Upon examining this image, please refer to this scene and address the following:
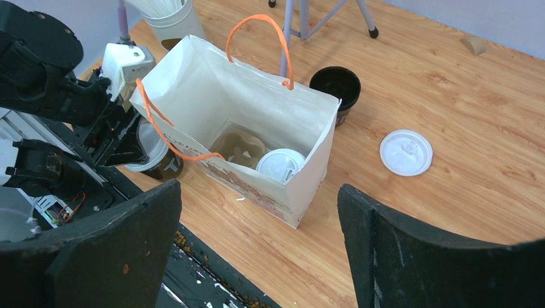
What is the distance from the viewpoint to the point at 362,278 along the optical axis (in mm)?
107

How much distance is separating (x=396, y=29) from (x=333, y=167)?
382mm

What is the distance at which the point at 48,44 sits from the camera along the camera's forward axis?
258 millimetres

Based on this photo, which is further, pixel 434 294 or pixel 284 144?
pixel 284 144

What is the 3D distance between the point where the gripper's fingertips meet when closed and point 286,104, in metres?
0.23

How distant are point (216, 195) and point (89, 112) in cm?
27.0

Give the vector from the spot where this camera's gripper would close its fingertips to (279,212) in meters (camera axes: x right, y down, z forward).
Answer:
(0.021, 0.074, 0.274)

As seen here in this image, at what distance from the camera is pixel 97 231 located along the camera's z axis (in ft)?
0.26

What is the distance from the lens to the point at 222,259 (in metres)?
0.51

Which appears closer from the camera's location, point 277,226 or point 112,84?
point 112,84

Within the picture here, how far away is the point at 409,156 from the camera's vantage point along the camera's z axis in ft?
1.70

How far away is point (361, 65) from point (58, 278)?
652 millimetres

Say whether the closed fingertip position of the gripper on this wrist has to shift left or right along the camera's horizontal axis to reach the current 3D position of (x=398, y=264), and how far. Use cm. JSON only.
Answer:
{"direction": "right", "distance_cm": 4.2}

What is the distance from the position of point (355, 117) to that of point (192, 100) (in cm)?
33.6

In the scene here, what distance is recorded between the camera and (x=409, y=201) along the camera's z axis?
1.625 ft

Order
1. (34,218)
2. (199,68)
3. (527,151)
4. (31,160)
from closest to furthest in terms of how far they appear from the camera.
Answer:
(199,68)
(31,160)
(527,151)
(34,218)

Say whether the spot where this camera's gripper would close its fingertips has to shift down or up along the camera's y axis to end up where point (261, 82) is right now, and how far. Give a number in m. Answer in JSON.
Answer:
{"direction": "up", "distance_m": 0.105}

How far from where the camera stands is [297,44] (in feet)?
2.18

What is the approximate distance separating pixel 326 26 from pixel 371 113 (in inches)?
10.28

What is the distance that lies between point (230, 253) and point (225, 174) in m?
0.18

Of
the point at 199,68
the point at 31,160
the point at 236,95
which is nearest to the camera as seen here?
the point at 199,68

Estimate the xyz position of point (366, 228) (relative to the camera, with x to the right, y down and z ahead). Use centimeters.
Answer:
(3.6, 2.8, 10.1)

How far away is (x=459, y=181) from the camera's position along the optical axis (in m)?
0.50

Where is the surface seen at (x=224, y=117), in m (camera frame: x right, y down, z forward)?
(-0.083, -0.065, 0.507)

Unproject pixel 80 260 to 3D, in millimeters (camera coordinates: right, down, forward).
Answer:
(-49, 28, 70)

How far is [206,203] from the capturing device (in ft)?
1.77
